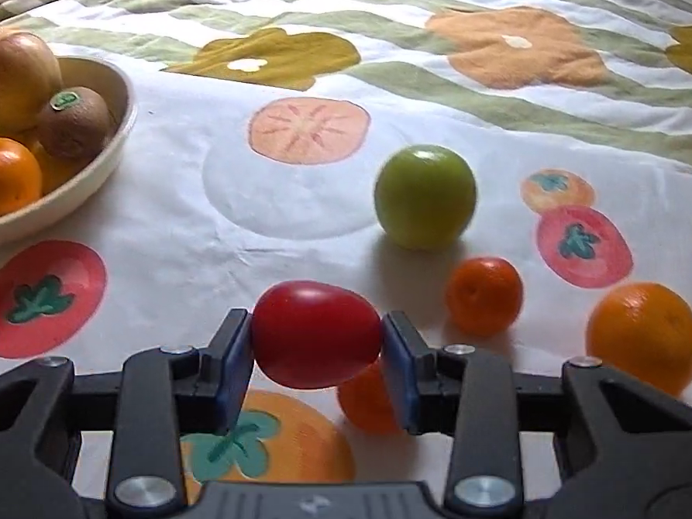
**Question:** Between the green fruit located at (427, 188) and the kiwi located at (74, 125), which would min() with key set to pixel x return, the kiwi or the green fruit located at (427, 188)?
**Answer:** the kiwi

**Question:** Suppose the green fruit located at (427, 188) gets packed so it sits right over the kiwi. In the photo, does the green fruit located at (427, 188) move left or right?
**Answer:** left

